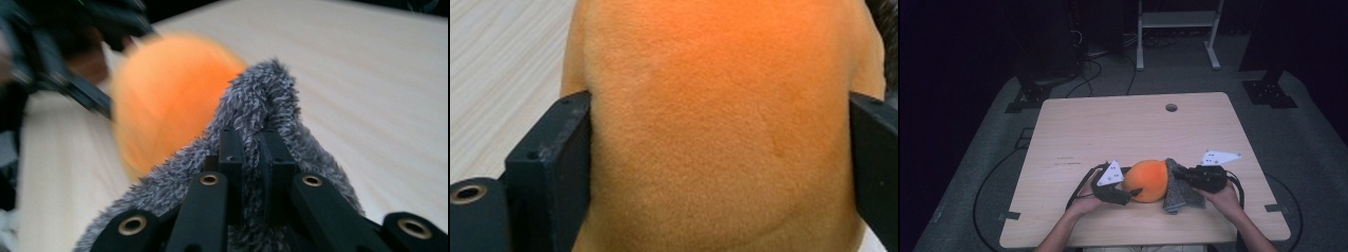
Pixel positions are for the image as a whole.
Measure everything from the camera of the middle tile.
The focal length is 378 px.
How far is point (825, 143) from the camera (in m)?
0.081
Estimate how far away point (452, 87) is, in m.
0.245
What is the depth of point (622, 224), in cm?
8.0
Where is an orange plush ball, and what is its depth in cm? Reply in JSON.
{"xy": [718, 82], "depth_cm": 7.8}
